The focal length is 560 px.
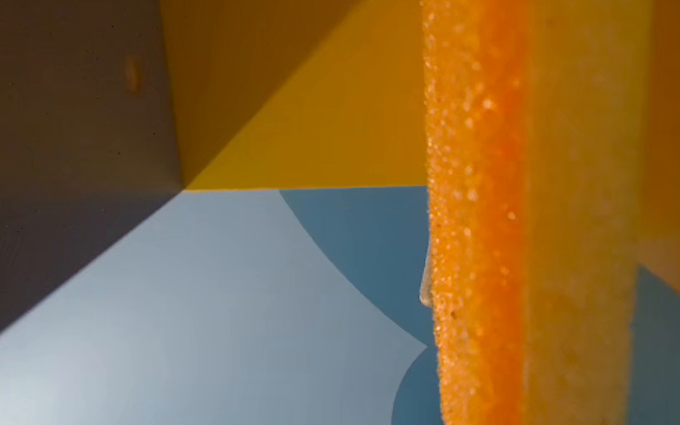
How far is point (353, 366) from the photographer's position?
66.4 centimetres

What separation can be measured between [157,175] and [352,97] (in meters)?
0.062

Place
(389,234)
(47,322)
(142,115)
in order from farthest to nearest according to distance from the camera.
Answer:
(47,322) → (389,234) → (142,115)

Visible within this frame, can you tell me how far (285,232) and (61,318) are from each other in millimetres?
229

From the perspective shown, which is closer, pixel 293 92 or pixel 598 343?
pixel 598 343

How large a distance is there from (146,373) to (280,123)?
54.0cm

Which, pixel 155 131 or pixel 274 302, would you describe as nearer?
pixel 155 131

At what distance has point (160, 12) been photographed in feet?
0.634

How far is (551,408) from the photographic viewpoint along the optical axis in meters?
0.073

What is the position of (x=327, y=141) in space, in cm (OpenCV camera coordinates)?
(-0.2, -2.2, 20.0)

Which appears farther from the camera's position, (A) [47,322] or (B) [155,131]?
(A) [47,322]

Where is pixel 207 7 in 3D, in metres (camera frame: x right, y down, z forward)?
(-0.036, -0.057, 0.193)

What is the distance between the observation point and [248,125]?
20.1cm

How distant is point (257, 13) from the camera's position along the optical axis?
0.629 ft

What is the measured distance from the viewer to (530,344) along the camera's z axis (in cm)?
7.3

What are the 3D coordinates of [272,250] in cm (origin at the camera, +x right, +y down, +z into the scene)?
(-6.2, 3.8, 63.2)

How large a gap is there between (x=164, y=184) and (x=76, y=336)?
1.736 feet

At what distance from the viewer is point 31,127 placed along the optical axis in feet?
0.434

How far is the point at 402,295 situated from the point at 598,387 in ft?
1.855

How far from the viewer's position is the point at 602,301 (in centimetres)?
7.1

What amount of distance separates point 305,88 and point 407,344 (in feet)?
1.643

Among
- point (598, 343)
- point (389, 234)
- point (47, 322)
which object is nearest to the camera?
point (598, 343)

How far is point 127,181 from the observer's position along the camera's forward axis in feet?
0.557
